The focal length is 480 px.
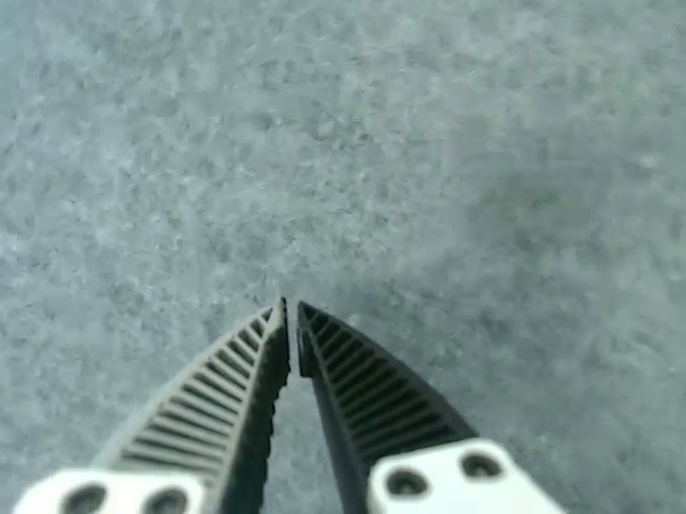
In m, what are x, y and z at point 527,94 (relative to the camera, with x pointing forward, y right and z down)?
(0.169, 0.064, -0.057)

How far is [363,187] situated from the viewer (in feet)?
0.533

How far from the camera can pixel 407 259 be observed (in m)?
0.161

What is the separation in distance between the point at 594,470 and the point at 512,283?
0.065 m

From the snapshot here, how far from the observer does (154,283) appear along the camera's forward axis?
155 millimetres

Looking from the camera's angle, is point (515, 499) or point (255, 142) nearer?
point (515, 499)

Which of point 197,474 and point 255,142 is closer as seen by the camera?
point 197,474

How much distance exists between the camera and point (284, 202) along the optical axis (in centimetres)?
16.1

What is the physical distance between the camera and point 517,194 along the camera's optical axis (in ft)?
0.541

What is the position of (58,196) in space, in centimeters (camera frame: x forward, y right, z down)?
(15.6, -9.2, -2.0)

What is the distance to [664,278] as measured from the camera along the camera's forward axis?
0.164 meters

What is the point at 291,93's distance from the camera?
16.5cm

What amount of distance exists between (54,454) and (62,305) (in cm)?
4.5

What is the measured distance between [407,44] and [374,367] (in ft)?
0.394

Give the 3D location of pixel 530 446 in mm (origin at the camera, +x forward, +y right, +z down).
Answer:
(156, 60, 60)

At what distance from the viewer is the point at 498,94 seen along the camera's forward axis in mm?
169

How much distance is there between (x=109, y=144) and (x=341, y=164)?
7.6 centimetres

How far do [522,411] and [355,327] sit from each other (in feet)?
0.199

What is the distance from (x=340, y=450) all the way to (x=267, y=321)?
40 millimetres

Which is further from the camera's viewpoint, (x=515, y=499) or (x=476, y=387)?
(x=476, y=387)

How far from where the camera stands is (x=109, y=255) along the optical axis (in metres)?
0.155
